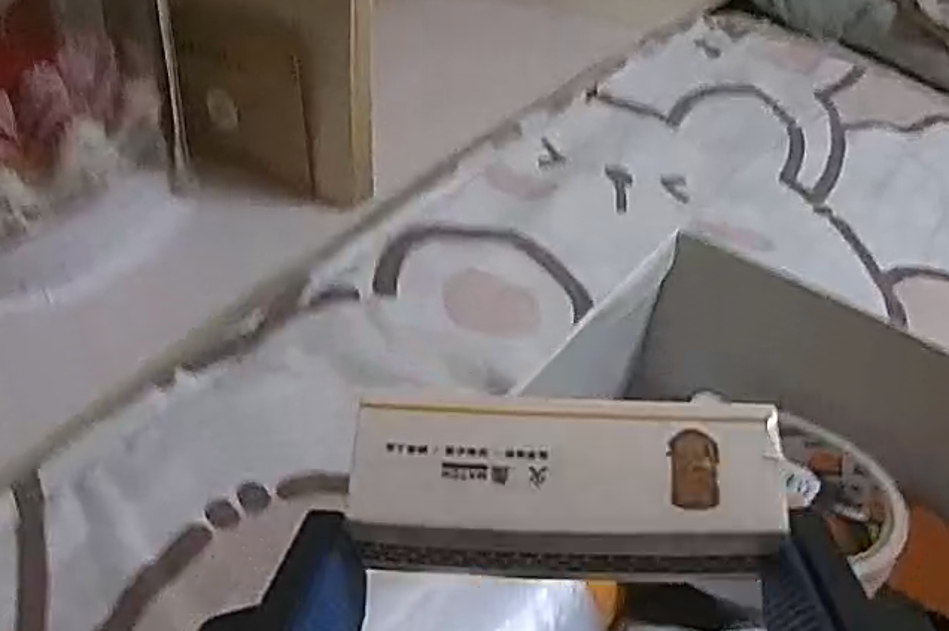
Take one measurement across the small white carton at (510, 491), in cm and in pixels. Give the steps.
Real span: about 5.6 cm
Opposite edges: (347, 491), (788, 491)
Span in the image = 788 - 347 = 441 px
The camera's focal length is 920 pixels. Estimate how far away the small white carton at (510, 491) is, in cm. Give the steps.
Depth = focal length * real span / span in the image = 920 * 5.6 / 441 = 11.7 cm
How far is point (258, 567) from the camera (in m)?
0.298
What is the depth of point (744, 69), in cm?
71.7
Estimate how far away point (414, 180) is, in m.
0.480
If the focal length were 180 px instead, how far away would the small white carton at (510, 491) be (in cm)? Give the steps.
Depth = focal length * real span / span in the image = 180 * 5.6 / 441 = 2.3 cm
